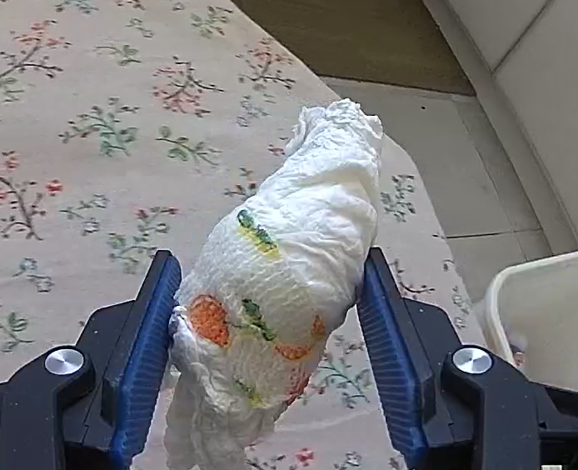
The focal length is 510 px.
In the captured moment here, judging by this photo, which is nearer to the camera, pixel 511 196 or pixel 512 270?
pixel 512 270

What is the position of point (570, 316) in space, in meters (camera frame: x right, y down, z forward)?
(0.318, 0.105, 0.520)

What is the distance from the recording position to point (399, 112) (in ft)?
2.893

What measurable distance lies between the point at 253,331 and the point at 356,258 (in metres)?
0.025

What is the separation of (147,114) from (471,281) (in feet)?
1.908

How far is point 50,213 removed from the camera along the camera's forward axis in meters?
0.286

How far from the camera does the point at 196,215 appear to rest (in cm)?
32.4

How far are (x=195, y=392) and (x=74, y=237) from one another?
21.3 cm

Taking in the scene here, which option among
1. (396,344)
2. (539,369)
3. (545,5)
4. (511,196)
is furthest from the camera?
(511,196)

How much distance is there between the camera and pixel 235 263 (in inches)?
4.01

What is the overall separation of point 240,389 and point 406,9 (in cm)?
115.4

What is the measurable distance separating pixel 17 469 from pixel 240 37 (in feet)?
1.393

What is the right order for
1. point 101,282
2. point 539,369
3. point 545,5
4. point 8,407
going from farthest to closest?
point 545,5 > point 539,369 > point 101,282 > point 8,407

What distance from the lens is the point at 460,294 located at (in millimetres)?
373

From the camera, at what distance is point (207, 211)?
1.083 feet

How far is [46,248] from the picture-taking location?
0.275m

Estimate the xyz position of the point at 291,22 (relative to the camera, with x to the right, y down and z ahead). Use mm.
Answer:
(5, -391, 897)

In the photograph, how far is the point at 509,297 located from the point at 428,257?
10.7 centimetres

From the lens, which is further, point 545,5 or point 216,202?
point 545,5

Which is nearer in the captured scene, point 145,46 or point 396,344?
point 396,344

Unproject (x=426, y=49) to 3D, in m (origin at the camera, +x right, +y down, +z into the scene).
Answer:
(0.297, -0.387, 1.020)

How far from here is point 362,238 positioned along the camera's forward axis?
10.6 cm

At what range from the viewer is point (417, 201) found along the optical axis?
40.7cm
